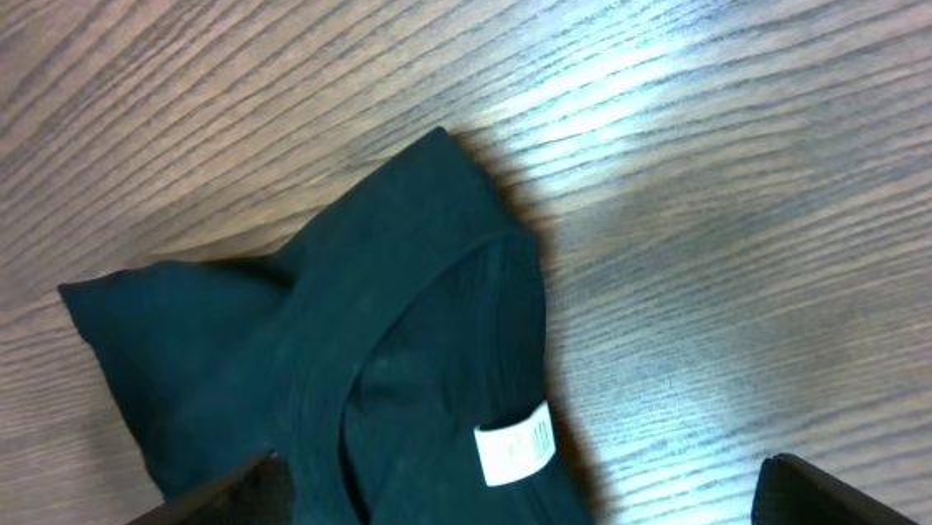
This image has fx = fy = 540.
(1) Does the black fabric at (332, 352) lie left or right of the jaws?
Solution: Left.
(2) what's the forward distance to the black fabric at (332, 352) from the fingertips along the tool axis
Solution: 14 centimetres.
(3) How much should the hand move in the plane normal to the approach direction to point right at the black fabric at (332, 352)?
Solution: 9 centimetres left, 6 centimetres down.
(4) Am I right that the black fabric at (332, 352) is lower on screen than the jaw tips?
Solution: No.
